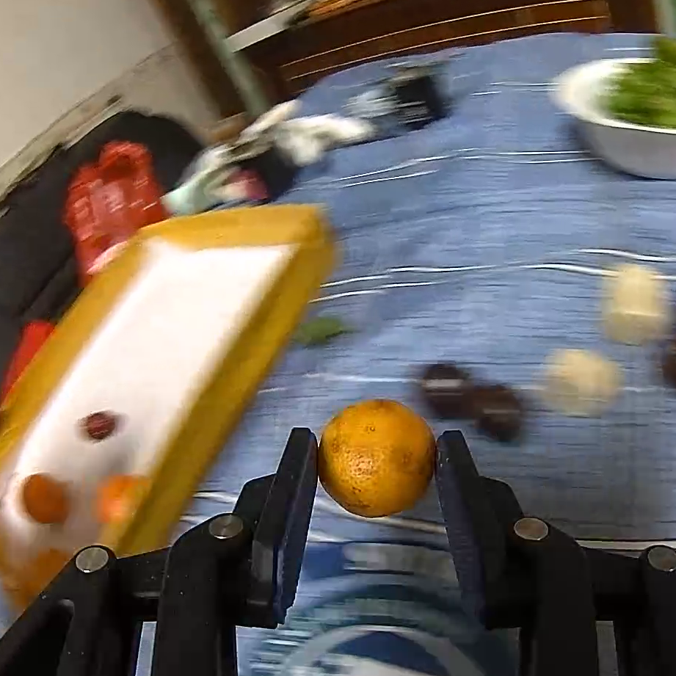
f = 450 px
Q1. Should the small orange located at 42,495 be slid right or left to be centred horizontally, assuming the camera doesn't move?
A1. right

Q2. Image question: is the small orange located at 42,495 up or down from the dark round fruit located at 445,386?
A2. down

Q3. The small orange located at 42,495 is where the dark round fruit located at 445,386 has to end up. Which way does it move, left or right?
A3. left

